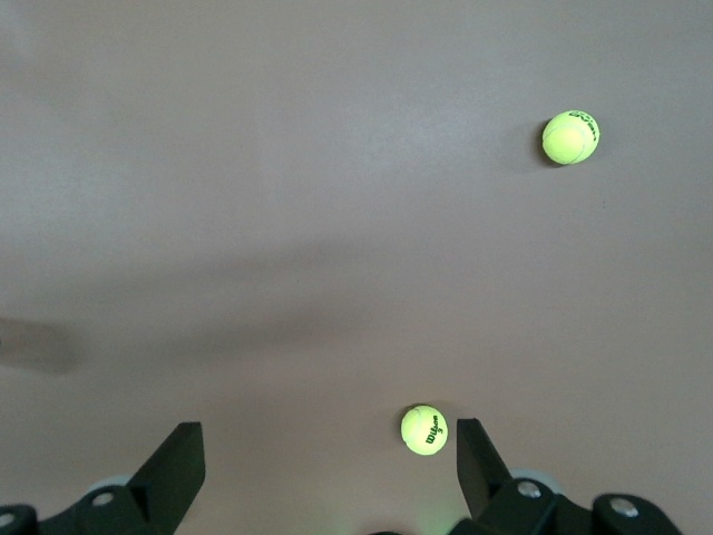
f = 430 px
To fit around the tennis ball @ (570, 136), the fingers should spread 7 cm.
Looking through the camera, the tennis ball @ (570, 136) is about 54 cm away.
